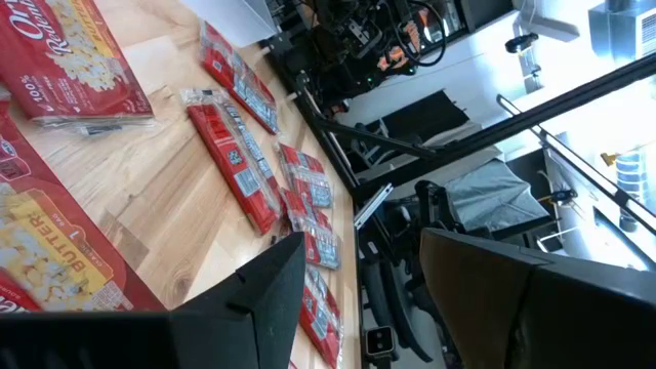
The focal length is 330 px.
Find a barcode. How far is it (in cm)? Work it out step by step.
Position in the image: (249, 185)
Edge pixels: (242, 171), (253, 193)
Apparent size = √((253 - 242)² + (193 - 171)²) = 25 px
True size ≈ 2.9 cm
Depth = focal length × true size / apparent size = 330 × 2.9 / 25 = 38.3 cm
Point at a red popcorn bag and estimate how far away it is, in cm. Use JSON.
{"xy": [223, 65], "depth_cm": 47.1}
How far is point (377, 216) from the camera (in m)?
0.978
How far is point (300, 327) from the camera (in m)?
0.384
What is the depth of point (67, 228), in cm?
18.6
